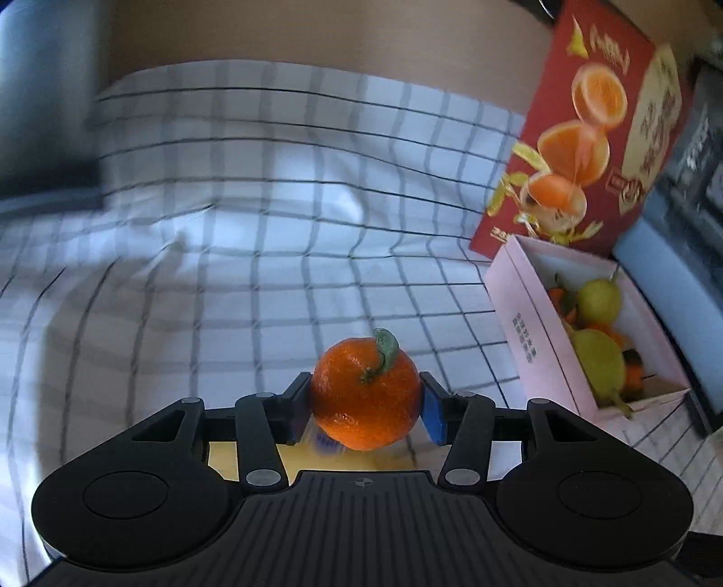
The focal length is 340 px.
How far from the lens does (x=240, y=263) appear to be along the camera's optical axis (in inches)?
11.13

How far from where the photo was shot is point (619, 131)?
255 millimetres

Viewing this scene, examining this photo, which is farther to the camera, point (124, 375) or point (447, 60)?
point (447, 60)

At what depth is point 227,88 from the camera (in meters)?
0.265

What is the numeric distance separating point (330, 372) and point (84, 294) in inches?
8.18

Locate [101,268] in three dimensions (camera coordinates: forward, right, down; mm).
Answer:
(215, -214, -22)

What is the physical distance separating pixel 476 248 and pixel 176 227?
0.328 m

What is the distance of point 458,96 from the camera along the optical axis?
1.046 feet

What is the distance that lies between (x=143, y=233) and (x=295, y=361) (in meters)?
0.182

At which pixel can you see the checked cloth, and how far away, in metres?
[226,271], 0.277 metres

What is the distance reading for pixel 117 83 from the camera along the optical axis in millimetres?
207

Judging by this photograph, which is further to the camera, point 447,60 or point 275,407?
point 447,60

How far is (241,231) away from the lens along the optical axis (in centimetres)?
27.6

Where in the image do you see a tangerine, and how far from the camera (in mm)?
(365, 398), 121 mm

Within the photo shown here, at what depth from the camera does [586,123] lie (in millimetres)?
255

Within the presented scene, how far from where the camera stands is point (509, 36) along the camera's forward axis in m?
0.267

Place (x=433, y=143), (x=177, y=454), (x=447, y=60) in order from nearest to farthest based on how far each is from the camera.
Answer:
(x=177, y=454) → (x=447, y=60) → (x=433, y=143)

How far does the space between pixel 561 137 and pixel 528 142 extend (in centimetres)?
3.7

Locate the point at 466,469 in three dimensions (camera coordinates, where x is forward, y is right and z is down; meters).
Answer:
(0.063, 0.022, 0.037)
